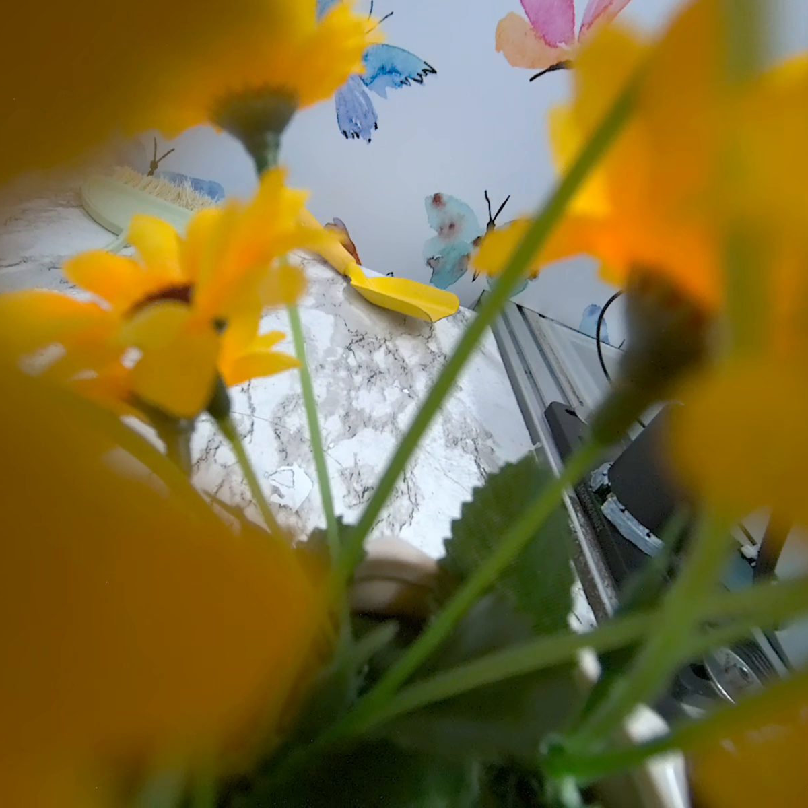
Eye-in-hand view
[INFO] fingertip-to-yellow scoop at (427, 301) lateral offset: Right: 2.3 inches
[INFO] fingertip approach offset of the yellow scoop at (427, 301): 12.4 inches
